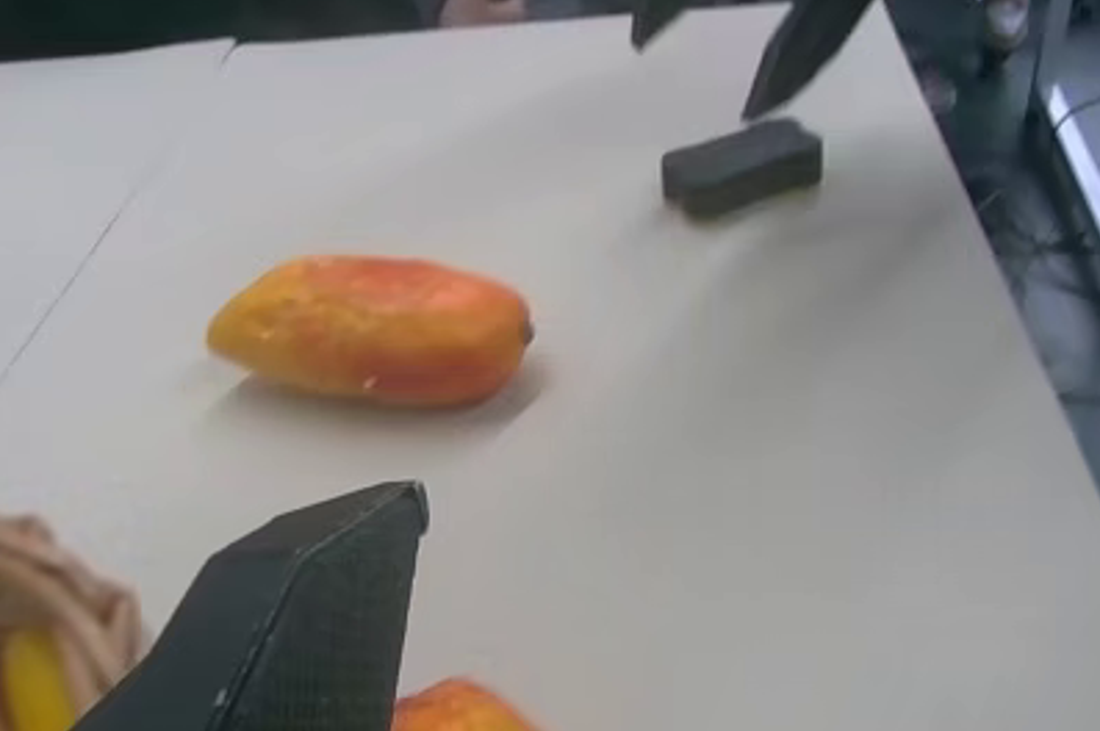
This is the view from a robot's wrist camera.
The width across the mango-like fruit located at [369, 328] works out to 47 millimeters.
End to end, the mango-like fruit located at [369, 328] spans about 102 millimeters.
